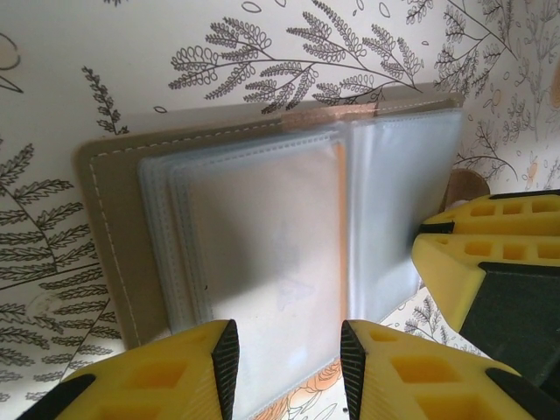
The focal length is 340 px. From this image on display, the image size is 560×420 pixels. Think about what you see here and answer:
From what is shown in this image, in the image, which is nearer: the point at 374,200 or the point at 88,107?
the point at 88,107

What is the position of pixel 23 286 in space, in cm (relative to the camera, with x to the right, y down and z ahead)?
(-6.2, 1.8, 8.1)

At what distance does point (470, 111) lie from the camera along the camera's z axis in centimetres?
17.9

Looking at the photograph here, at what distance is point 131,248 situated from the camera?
0.09m

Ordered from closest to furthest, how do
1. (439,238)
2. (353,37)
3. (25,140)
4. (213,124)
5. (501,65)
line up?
(25,140) < (213,124) < (353,37) < (439,238) < (501,65)

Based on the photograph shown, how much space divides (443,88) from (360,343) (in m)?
0.14

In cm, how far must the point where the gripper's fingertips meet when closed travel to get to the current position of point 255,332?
2.6

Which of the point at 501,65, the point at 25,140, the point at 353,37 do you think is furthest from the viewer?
the point at 501,65

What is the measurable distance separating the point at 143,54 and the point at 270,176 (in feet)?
0.15

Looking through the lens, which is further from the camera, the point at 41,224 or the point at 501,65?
the point at 501,65

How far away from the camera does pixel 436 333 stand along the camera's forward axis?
224 millimetres

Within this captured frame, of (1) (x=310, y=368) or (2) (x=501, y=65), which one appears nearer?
(1) (x=310, y=368)

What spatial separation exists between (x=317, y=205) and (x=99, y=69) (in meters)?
0.07

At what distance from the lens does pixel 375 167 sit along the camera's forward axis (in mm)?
130

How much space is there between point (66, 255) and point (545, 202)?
0.594 feet

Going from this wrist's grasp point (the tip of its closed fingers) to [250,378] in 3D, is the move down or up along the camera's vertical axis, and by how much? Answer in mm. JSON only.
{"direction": "down", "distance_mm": 27}

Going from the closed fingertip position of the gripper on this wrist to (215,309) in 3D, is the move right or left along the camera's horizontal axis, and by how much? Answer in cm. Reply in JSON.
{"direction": "left", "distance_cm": 2.2}

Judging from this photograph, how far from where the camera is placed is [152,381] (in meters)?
0.07

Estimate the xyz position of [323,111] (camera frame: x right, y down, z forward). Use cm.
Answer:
(1.4, -3.5, 12.0)

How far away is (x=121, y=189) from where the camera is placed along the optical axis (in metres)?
0.09

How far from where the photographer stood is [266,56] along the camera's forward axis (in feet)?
0.34

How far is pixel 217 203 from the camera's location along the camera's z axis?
3.71 inches

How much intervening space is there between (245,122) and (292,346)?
8.4 centimetres

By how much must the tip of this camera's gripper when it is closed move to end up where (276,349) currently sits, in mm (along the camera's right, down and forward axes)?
(-4, 17, 32)

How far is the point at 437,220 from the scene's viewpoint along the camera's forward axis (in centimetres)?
16.2

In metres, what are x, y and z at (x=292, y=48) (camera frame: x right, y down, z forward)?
(0.003, -0.051, 0.107)

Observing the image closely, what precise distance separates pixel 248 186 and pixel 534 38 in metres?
0.21
